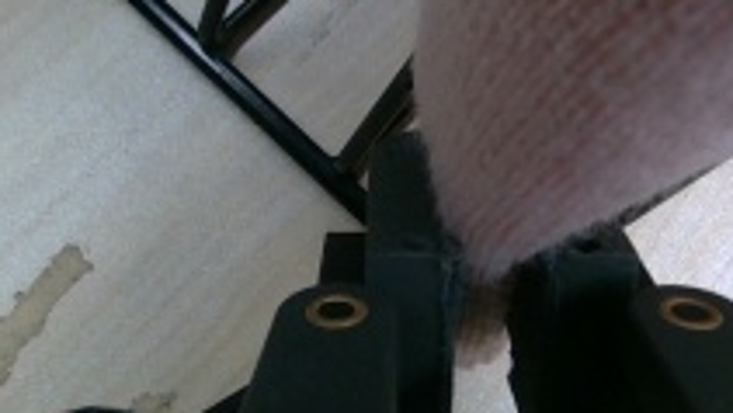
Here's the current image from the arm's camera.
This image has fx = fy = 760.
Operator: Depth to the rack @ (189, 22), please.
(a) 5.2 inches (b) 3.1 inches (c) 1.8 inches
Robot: a
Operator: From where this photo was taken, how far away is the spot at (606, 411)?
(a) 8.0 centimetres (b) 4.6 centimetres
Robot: a
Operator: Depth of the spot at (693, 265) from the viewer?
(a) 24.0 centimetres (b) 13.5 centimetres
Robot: b
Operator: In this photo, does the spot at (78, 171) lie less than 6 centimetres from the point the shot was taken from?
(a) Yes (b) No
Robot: b
